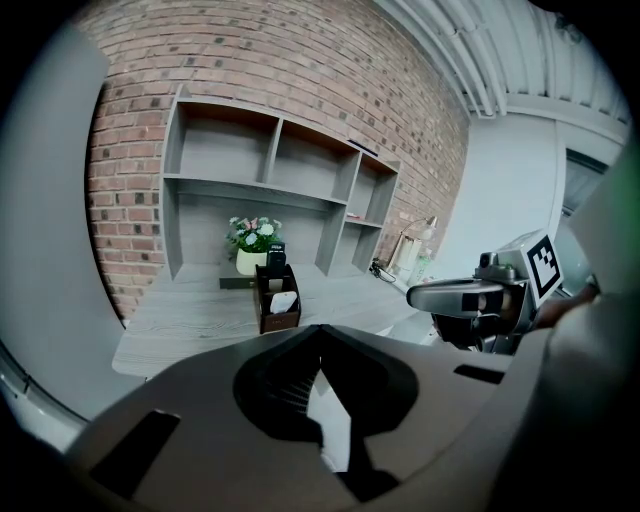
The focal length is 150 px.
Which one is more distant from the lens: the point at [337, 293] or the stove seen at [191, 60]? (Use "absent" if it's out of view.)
absent

Which lies at a shorter distance from the camera: the point at [207, 146] or the point at [363, 272]?
The point at [207, 146] is nearer.

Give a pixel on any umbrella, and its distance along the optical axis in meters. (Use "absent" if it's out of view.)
absent

What depth would a depth sensor at the camera report for the point at [361, 195]?
Roughly 0.742 metres.

Point to any container. (Use "absent" if it's out of view.)
[279, 309]

